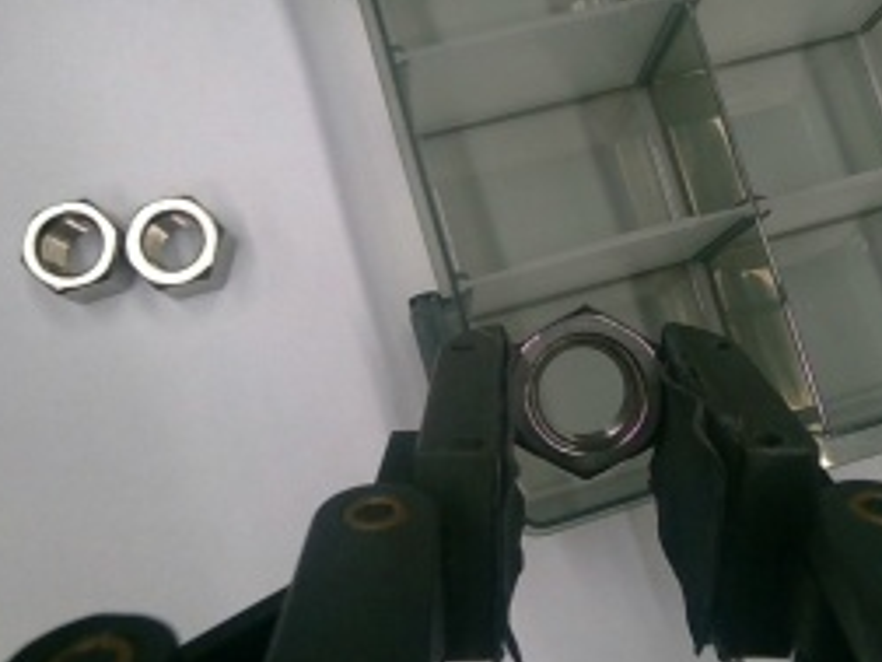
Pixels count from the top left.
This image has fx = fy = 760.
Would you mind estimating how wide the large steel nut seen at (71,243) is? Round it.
0.02 metres

